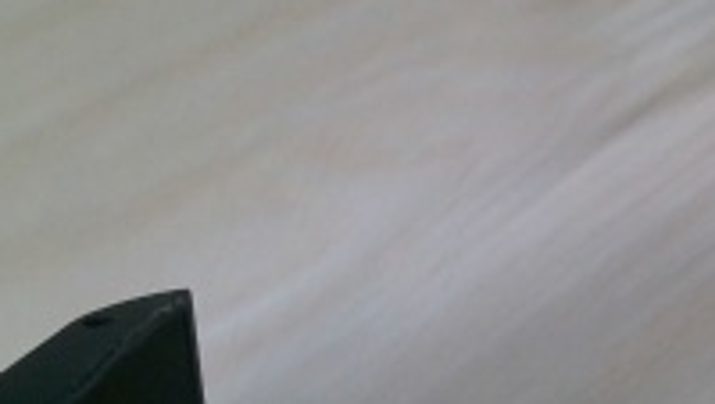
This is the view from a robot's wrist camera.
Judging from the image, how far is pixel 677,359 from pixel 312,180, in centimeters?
7.6 centimeters
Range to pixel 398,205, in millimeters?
148 millimeters
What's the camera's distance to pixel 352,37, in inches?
6.8 inches
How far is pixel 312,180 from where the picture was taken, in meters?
0.156 meters
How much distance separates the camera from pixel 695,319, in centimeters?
12.2 centimeters
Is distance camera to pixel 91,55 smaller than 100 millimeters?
No
